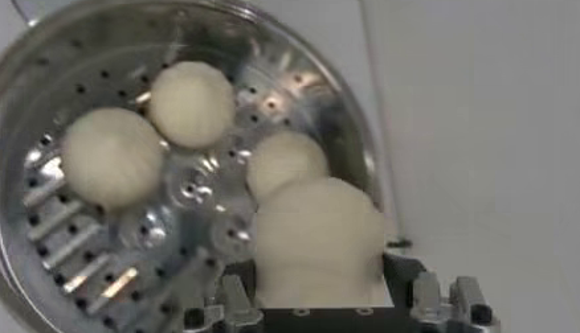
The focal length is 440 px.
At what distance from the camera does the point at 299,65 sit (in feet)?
1.323

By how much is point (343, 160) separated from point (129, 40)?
0.713 feet

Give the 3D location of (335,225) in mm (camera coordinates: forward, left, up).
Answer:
(235, -25, -32)

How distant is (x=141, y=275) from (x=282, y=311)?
20.8cm

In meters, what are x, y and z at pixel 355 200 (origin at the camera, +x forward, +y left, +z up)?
(0.244, -0.037, -0.019)

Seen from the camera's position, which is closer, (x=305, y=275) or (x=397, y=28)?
(x=305, y=275)

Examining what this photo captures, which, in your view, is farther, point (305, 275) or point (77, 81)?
point (77, 81)

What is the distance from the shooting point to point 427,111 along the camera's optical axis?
1.942 feet

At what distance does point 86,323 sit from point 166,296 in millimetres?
58

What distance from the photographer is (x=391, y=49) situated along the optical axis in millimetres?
673

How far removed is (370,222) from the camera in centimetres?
24.1

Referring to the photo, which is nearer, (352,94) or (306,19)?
(352,94)

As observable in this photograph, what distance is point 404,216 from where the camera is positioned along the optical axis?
62.1 centimetres

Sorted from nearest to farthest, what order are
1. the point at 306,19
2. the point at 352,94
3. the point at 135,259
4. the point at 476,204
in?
the point at 135,259 → the point at 352,94 → the point at 476,204 → the point at 306,19

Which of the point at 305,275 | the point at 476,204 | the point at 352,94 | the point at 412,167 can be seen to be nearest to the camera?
the point at 305,275

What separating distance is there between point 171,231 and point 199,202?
35mm

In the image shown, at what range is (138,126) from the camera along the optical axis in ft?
1.124

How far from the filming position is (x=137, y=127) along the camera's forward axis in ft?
1.118

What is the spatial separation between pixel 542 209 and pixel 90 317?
411 mm

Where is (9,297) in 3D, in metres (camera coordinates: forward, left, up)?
(0.260, 0.163, -0.077)

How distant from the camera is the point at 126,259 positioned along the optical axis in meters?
0.341

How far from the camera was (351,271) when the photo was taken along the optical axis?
23.0 centimetres

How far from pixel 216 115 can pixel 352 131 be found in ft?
0.393
